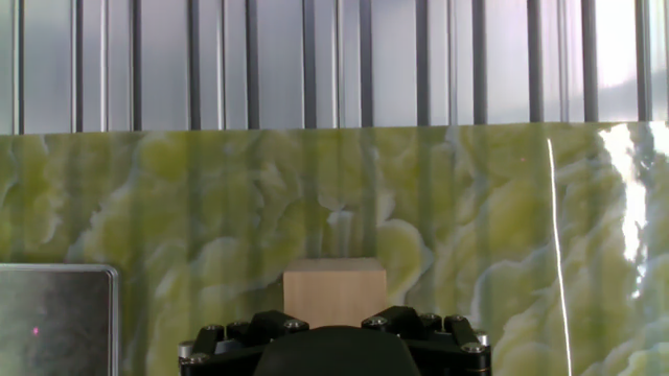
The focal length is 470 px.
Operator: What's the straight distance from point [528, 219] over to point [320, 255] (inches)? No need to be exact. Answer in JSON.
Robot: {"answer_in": 6}
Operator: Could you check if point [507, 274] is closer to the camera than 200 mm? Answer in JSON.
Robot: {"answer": false}
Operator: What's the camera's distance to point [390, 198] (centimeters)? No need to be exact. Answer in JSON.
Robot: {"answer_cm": 33}
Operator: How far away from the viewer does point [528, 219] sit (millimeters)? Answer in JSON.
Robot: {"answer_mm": 332}
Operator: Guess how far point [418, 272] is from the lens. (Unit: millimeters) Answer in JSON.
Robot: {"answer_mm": 329}
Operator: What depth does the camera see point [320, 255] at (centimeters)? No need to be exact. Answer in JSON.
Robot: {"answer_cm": 33}
